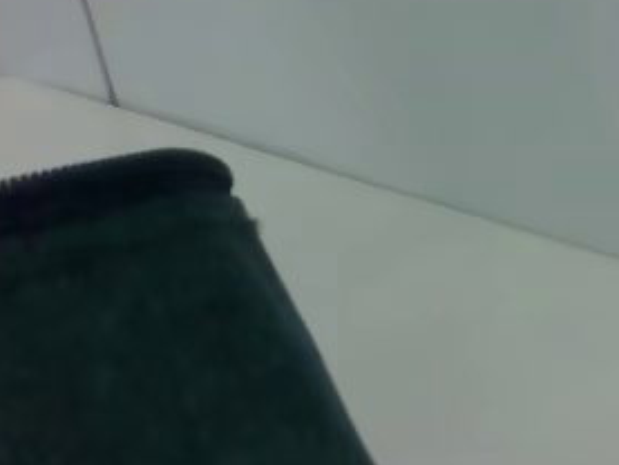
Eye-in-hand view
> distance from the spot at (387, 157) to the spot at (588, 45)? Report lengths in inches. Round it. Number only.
5
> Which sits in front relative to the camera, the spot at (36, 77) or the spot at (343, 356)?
spot at (343, 356)
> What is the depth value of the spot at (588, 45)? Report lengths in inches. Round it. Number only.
16
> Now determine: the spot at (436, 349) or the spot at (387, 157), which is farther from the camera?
spot at (387, 157)
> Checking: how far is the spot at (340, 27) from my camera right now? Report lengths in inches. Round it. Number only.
20
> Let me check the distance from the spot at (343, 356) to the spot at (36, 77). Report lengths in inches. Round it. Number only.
12
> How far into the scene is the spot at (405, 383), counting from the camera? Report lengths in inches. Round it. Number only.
16
